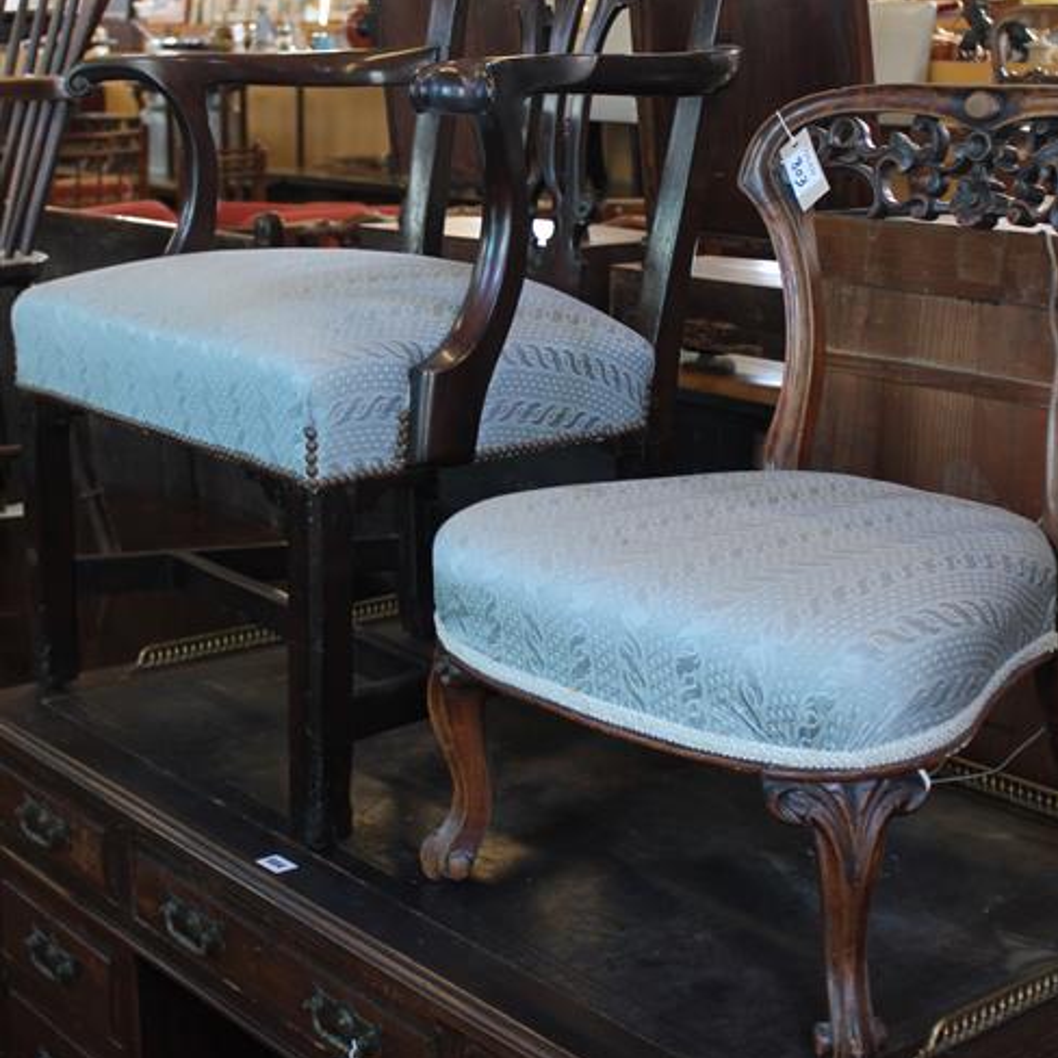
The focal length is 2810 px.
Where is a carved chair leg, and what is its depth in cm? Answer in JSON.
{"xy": [319, 662], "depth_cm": 273.6}
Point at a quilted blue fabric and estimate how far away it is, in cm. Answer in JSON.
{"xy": [317, 354], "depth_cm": 265.1}
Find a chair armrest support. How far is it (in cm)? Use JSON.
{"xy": [510, 213], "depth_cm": 269.4}
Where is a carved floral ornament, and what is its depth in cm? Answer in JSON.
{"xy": [978, 168], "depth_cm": 266.2}
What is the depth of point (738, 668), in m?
2.27
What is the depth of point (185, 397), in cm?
280.6
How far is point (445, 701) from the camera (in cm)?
260.8
